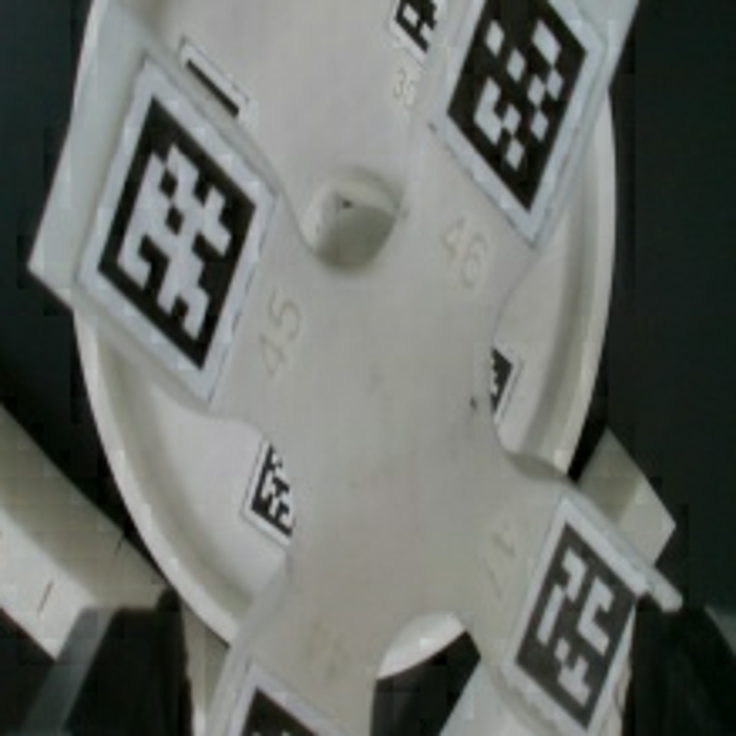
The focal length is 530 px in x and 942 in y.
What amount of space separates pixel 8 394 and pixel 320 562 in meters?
0.174

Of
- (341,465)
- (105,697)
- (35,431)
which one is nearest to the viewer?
(105,697)

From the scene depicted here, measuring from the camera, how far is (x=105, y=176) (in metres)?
0.087

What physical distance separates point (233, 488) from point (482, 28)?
0.167m

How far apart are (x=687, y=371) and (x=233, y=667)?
0.213 m

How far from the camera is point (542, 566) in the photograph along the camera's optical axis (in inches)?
4.18

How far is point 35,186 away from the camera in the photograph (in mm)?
199

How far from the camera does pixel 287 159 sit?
0.202 metres

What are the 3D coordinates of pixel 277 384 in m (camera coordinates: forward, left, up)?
(0.094, 0.016, -0.002)

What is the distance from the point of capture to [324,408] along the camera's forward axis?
9.6 centimetres

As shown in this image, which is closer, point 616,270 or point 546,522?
point 546,522

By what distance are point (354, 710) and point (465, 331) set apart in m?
0.047

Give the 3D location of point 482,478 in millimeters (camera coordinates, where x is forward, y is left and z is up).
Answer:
(102, -22, -12)

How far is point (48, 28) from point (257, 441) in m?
0.114

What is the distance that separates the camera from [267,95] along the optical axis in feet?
0.649

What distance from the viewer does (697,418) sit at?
0.237 m

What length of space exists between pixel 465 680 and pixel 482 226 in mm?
186

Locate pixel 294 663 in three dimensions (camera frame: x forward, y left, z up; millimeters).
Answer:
(103, 14, -32)

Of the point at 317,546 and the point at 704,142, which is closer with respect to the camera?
the point at 317,546

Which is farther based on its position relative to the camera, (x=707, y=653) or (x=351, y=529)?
(x=351, y=529)

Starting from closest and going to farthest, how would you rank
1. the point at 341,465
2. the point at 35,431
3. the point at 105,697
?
the point at 105,697
the point at 341,465
the point at 35,431

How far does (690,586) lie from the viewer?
0.253 m

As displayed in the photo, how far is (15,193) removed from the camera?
0.654ft
